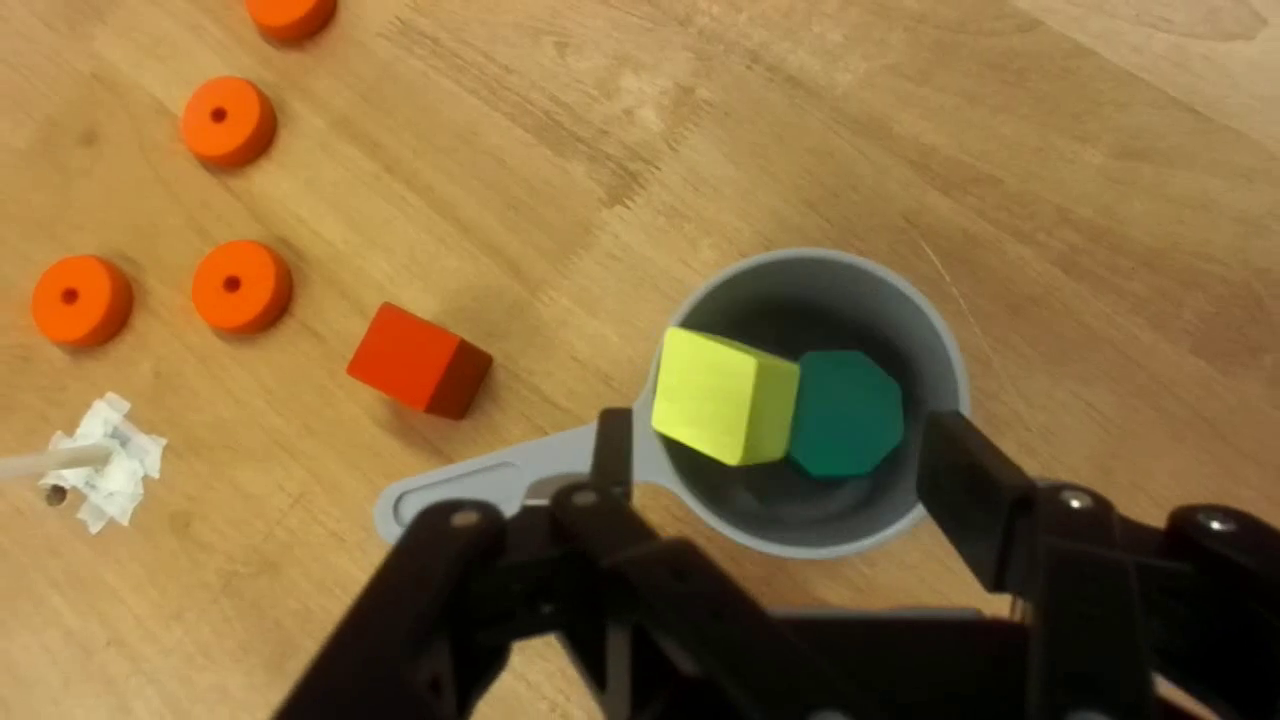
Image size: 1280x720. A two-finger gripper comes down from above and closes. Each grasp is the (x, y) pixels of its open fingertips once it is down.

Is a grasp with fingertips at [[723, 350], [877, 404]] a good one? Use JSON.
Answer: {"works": false, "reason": "finger_hits_object"}

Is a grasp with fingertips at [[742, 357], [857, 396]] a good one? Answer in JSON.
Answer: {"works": false, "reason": "too_narrow"}

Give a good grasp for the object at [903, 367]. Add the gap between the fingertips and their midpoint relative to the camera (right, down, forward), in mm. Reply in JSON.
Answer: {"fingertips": [[658, 332], [939, 478]], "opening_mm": 90, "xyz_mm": [44, 11, 213]}

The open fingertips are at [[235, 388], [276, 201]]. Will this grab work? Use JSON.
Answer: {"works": true}

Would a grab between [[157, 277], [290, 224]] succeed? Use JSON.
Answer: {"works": false, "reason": "slips"}

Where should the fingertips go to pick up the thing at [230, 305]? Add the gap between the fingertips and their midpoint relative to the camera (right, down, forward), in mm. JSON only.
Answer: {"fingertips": [[215, 356], [281, 224]], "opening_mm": 58, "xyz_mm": [-156, -30, 292]}

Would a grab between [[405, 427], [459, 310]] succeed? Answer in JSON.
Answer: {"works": true}

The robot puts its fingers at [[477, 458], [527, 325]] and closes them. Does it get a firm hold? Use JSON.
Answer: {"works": false, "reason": "slips"}

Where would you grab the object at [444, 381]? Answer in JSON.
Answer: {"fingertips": [[350, 392], [516, 346]]}

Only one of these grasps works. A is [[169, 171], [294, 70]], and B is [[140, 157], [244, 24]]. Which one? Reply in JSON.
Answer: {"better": "A", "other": "misses"}

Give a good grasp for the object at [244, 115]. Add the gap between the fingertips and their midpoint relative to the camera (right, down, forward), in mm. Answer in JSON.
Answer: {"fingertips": [[189, 182], [279, 71]], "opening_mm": 59, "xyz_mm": [-170, -99, 306]}

